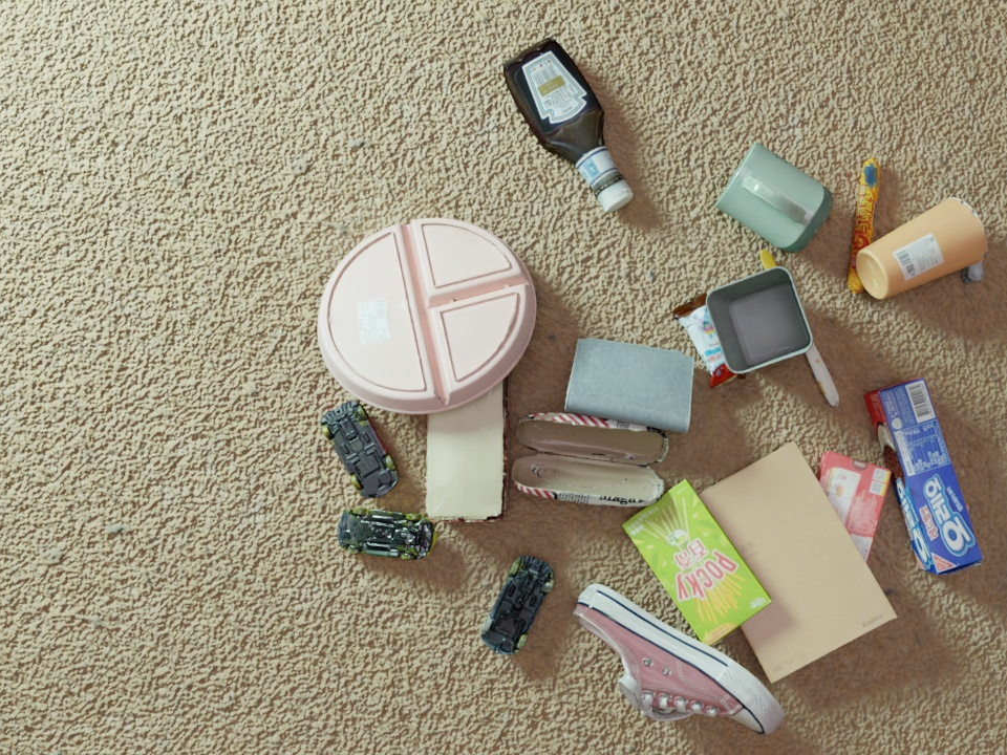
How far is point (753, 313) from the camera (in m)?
0.96
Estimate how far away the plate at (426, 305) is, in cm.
99.4
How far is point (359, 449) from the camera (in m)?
1.00
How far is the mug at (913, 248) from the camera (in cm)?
103.8
